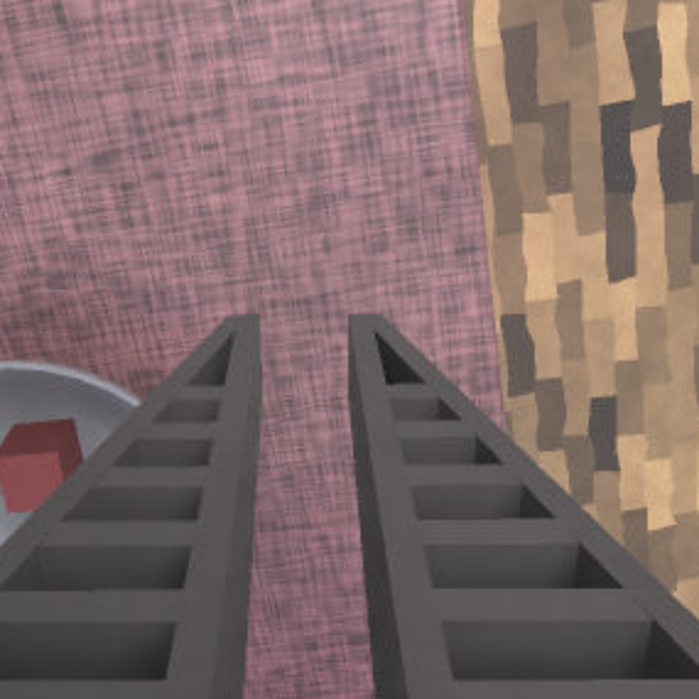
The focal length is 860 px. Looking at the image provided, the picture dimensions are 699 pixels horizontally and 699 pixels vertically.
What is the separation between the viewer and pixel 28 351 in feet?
1.30

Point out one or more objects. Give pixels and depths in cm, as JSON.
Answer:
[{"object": "cube", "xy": [35, 462], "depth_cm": 38.2}]

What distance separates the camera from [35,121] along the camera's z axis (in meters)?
0.35

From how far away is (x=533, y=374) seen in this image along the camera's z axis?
4.395 feet

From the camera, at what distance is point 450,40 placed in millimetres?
343

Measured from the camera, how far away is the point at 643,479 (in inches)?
56.33
